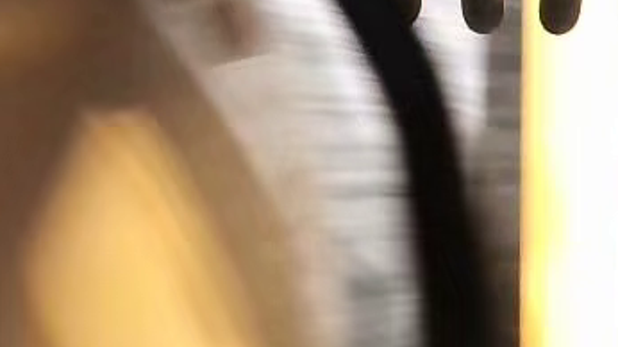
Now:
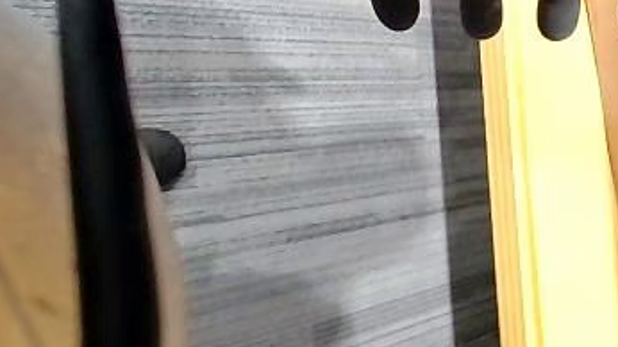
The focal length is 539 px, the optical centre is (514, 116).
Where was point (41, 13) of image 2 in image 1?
out of view
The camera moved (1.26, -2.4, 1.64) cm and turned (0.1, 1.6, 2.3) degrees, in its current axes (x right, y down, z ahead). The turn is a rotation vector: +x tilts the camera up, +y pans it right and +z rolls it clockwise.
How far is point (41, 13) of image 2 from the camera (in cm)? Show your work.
Same point in image 1: out of view, so can't triangulate
Depth by eye ≈ 46.7 cm
